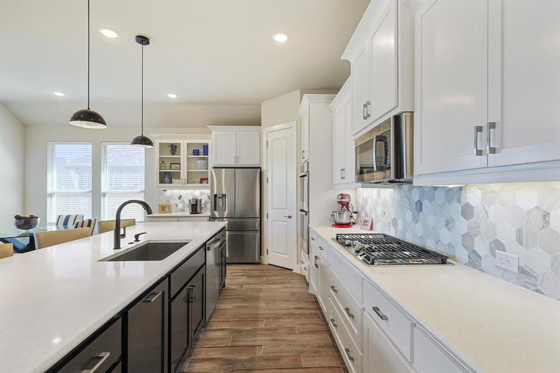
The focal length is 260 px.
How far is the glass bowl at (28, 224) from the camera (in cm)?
376.4
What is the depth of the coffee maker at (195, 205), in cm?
521.5
